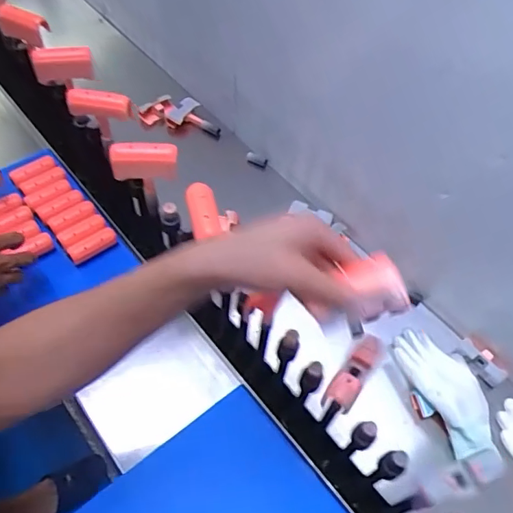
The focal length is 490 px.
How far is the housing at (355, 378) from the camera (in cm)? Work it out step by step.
Opposite edges: (367, 334), (323, 406)
Actual size ≈ 7.6 cm
Size in pixels = √((367 − 323)² + (406 − 334)²) = 84 px
Depth = focal length × actual size / size in pixels = 490 × 7.6 / 84 = 44.3 cm
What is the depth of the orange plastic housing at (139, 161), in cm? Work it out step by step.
Opposite edges: (109, 162), (177, 160)
Actual size ≈ 7.9 cm
Size in pixels = √((177 − 109)² + (162 − 160)²) = 68 px
Depth = focal length × actual size / size in pixels = 490 × 7.9 / 68 = 56.9 cm
